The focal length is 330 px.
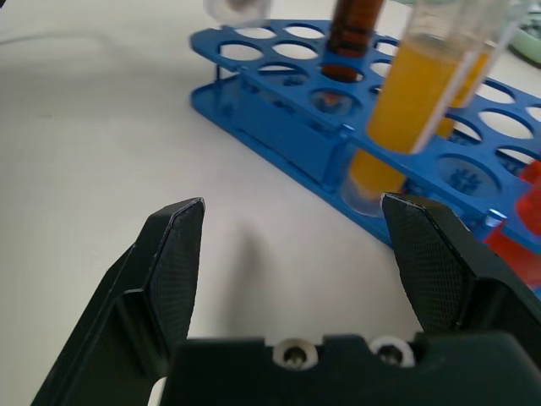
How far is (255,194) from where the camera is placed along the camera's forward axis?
172 millimetres

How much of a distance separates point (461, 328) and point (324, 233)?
0.10m

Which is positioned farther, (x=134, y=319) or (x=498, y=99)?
(x=498, y=99)

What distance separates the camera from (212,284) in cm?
13.3

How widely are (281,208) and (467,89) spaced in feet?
0.38

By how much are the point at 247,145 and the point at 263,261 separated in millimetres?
80

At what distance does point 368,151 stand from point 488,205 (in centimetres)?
5.2

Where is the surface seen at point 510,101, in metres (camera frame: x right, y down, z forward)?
(0.169, -0.069, 0.228)

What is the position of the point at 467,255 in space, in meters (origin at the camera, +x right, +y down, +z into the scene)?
(0.040, 0.010, 0.065)

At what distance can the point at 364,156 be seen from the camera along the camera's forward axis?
0.15 metres

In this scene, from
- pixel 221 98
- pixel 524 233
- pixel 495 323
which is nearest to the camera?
pixel 495 323

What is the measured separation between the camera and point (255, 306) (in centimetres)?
13.0

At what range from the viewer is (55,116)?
189 millimetres

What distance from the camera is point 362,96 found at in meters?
0.18

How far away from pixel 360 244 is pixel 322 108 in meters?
0.07

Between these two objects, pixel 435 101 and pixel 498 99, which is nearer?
pixel 435 101

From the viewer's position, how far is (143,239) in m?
0.07

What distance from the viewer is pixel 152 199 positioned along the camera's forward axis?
158 mm

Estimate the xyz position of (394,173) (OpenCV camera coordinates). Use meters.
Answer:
(0.058, -0.013, 0.151)

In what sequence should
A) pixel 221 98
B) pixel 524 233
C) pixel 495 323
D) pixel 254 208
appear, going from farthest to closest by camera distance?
pixel 221 98 > pixel 254 208 > pixel 524 233 > pixel 495 323

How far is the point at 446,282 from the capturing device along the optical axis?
0.07 metres

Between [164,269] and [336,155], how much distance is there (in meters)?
0.12

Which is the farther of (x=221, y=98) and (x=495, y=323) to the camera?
(x=221, y=98)
